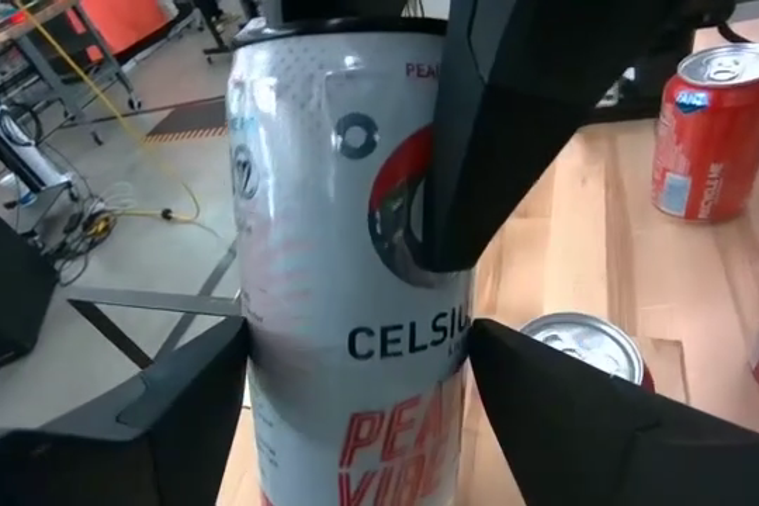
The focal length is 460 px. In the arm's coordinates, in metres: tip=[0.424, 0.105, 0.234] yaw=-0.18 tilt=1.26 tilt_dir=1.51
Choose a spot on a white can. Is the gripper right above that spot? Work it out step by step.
White can: at (360, 321)
Where the gripper would land: (361, 336)
Gap right in the picture ≈ 0.006 m
Gap up in the picture ≈ -0.014 m, after correcting for the viewing angle (in raw pixels, the point is above the landing spot)
Picture right, in the arm's axes = (cos(yaw), sin(yaw)) = (cos(-0.18), sin(-0.18)) = (0.984, -0.179)
Picture up, in the arm's axes = (-sin(yaw), cos(yaw)) = (0.179, 0.984)
Move = gap right * picture right + gap up * picture up = 0.006 * (0.984, -0.179) + (-0.014) * (0.179, 0.984) = (0.003, -0.015) m
Target = tip + move = (0.424, 0.105) + (0.003, -0.015) = (0.427, 0.090) m
Length of the move = sqrt(0.003^2 + (-0.015)^2) = 0.015 m
Lined up (within 0.02 m)? 0.015 < 0.02, so yes
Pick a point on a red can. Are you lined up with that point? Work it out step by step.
Red can: at (710, 135)
Where the gripper would land: (361, 336)
Gap right in the picture ≈ 0.230 m
Gap up in the picture ≈ 0.226 m
Picture right, in the arm's axes = (cos(yaw), sin(yaw)) = (cos(-0.18), sin(-0.18)) = (0.984, -0.179)
Picture up, in the arm's axes = (-sin(yaw), cos(yaw)) = (0.179, 0.984)
Move = gap right * picture right + gap up * picture up = 0.230 * (0.984, -0.179) + 0.226 * (0.179, 0.984) = (0.267, 0.181) m
Target = tip + move = (0.424, 0.105) + (0.267, 0.181) = (0.691, 0.286) m
Length of the move = sqrt(0.267^2 + 0.181^2) = 0.323 m
Lined up (within 0.02 m)? 0.323 >= 0.02, so no
